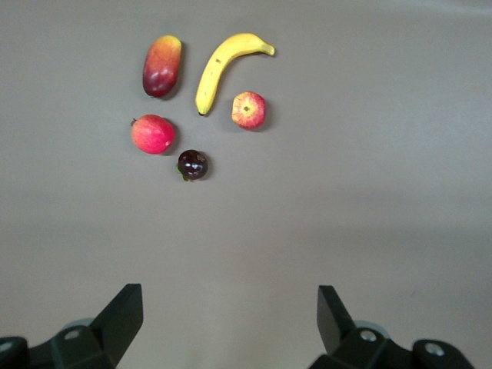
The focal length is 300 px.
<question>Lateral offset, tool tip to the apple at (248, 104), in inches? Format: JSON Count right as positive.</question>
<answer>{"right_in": 0.4}</answer>
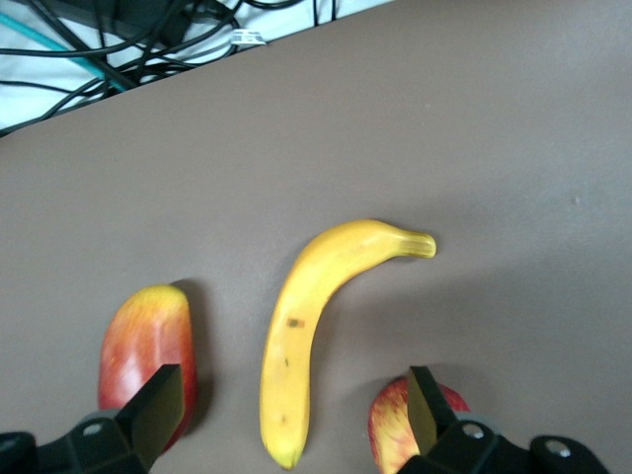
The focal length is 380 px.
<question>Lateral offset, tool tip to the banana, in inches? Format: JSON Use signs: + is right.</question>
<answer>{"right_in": 1.3}</answer>
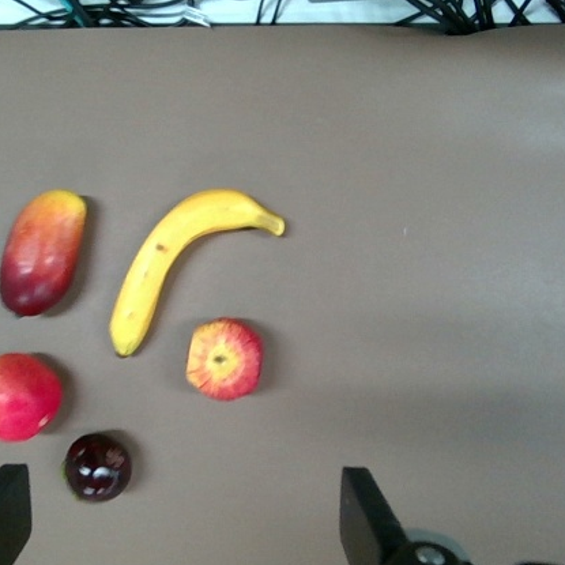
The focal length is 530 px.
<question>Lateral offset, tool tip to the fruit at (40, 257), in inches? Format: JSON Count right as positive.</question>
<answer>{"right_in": -5.8}</answer>
